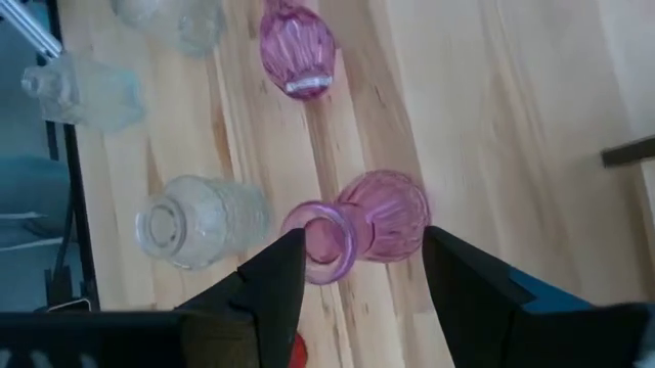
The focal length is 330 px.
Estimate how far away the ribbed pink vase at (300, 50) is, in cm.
25.1
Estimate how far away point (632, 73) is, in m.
0.21
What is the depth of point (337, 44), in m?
0.28
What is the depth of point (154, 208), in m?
0.23
